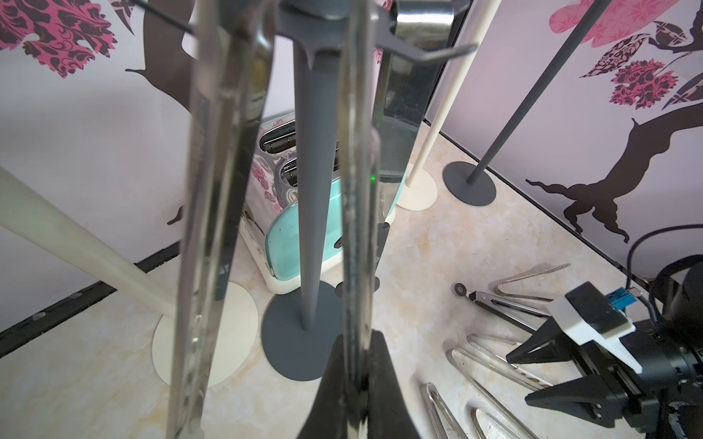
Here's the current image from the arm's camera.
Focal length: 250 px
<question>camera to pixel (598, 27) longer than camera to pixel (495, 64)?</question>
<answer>no</answer>
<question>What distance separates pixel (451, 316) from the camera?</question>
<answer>0.44 metres</answer>
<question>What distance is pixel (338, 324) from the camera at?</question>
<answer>0.40 metres</answer>
